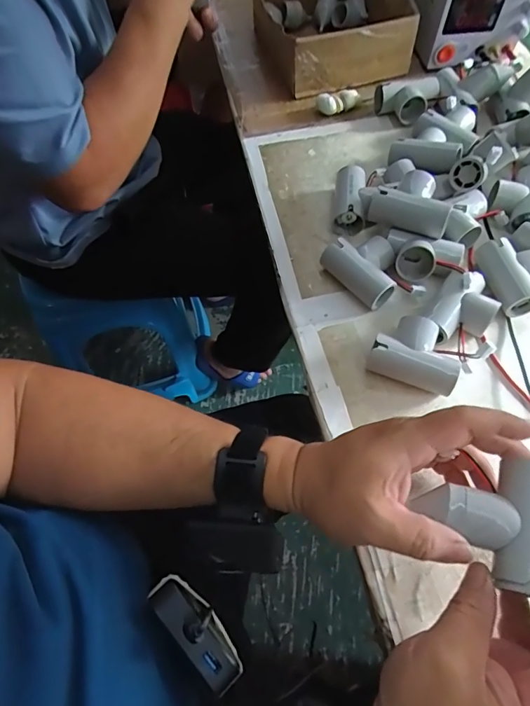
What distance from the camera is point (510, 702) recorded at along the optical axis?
210 millimetres

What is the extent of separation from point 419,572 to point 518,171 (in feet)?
1.43

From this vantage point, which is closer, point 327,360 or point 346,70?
point 327,360

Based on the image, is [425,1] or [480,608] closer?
[480,608]

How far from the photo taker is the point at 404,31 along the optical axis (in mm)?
552

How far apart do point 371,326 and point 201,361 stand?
68.9 centimetres

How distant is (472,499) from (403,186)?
0.31 m

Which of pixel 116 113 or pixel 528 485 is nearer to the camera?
pixel 528 485

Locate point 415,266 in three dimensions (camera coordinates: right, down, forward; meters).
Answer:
(0.149, -0.086, 0.429)

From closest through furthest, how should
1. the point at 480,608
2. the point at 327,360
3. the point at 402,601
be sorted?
the point at 480,608
the point at 402,601
the point at 327,360

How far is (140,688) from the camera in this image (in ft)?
0.83

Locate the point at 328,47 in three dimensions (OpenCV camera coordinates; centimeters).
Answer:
(8.0, -38.4, 54.2)

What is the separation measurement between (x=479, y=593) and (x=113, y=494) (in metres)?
0.25

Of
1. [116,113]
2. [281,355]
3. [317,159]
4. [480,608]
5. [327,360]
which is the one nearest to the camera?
[480,608]

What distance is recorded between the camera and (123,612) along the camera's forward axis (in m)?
0.27

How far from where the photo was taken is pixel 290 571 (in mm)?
981

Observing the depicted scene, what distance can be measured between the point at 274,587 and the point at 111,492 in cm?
77.7

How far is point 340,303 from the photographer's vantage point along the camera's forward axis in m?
0.43

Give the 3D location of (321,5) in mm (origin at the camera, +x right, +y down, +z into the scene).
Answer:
(85, -524, 651)

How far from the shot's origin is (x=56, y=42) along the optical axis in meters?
0.40

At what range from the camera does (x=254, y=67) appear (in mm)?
647

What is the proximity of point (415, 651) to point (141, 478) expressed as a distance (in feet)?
0.66

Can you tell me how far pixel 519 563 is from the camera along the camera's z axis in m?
0.25
